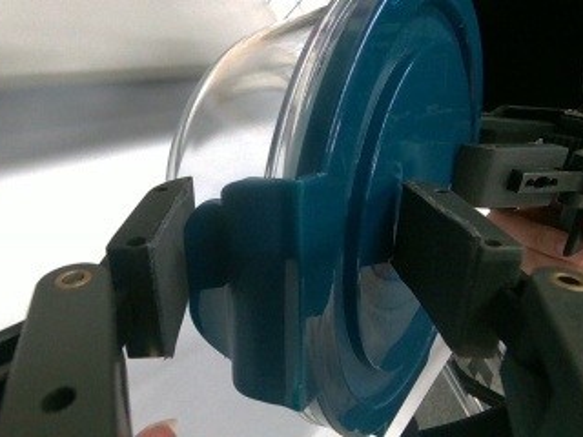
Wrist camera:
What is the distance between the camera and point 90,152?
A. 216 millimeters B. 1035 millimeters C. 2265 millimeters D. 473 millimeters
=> A.
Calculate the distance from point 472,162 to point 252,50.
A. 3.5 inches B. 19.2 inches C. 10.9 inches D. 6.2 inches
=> A.
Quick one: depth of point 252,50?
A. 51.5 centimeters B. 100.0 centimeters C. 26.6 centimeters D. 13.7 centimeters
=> D.
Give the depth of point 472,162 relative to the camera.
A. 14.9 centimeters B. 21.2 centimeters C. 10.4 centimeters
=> A.
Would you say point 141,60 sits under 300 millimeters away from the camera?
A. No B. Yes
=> B.
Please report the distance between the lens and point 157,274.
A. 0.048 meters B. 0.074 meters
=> B.
